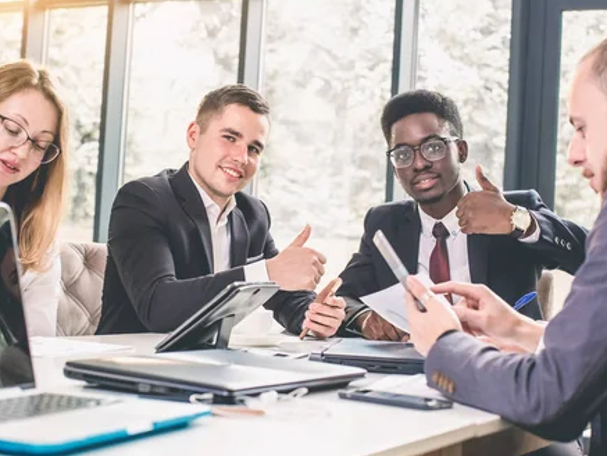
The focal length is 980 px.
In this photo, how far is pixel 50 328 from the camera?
239cm

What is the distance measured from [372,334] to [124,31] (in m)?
3.63

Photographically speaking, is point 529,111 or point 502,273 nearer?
point 502,273

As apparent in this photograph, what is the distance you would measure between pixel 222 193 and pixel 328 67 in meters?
2.28

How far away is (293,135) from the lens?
505cm

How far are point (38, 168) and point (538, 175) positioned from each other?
2596 mm

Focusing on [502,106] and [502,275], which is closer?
[502,275]

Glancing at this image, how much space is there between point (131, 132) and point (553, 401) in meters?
4.54

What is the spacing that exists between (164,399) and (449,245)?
164 centimetres

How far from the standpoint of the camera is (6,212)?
120 cm

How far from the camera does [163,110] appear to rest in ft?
18.0

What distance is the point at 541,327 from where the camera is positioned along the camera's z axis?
1765 mm

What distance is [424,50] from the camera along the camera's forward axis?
15.5ft

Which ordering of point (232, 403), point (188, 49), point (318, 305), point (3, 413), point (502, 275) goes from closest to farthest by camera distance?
point (3, 413), point (232, 403), point (318, 305), point (502, 275), point (188, 49)

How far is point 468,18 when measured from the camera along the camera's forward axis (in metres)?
4.64

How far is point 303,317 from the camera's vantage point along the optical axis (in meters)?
2.63

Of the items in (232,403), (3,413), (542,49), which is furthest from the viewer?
(542,49)

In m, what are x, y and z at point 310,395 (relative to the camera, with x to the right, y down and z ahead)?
(0.01, 0.25, 1.46)

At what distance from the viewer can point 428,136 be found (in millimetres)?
2857

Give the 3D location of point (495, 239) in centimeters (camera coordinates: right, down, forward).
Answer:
(55, 3, 279)

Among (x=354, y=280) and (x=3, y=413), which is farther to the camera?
(x=354, y=280)

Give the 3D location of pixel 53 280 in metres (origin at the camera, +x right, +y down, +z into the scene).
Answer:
(-0.63, 0.13, 2.47)

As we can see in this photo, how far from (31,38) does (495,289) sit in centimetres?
397
